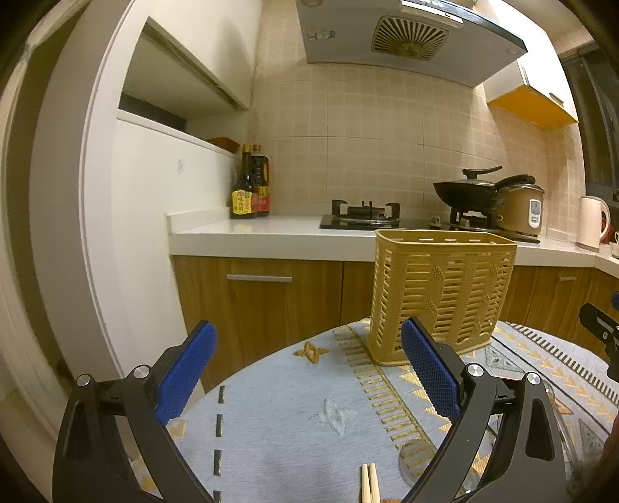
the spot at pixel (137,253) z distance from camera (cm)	38.3
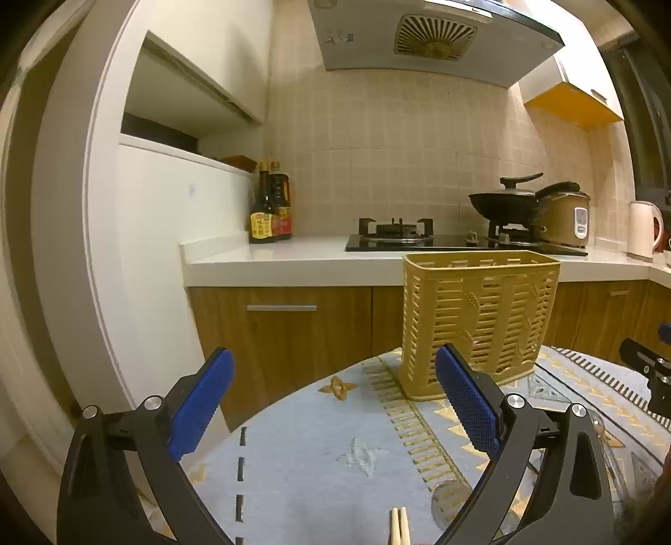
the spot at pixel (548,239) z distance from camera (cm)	81.3
